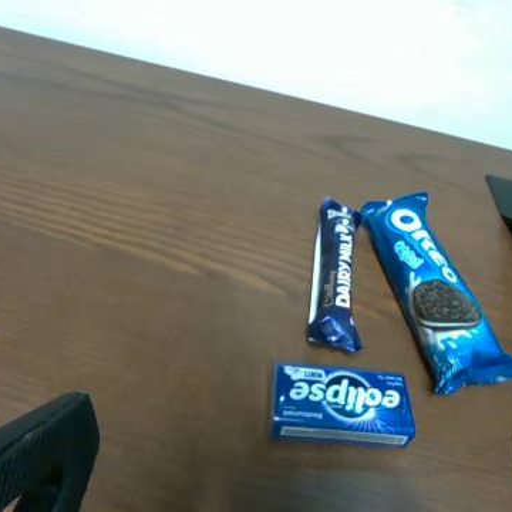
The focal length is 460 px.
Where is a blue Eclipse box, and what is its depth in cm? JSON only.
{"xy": [344, 406], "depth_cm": 24.6}
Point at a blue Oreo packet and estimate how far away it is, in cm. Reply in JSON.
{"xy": [467, 360], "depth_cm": 27.0}
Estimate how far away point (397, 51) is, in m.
0.56
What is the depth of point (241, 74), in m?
0.60
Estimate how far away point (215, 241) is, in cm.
35.8
